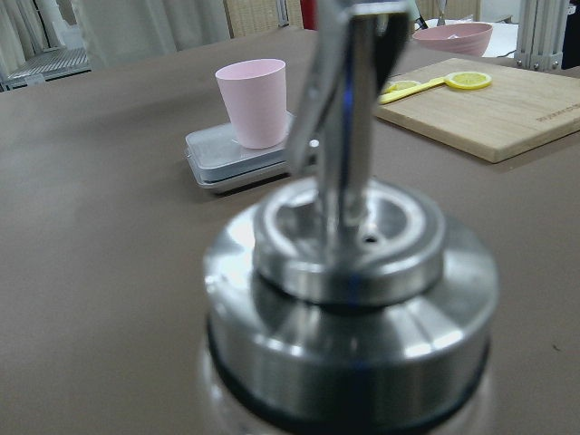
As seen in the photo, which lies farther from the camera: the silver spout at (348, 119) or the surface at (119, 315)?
the surface at (119, 315)

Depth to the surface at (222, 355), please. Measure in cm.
17.7 cm

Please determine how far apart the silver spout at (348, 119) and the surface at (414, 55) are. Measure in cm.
83.9 cm

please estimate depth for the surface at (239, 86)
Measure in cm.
42.4 cm

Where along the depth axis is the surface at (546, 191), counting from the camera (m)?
0.375 m

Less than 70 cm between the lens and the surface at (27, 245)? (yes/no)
yes

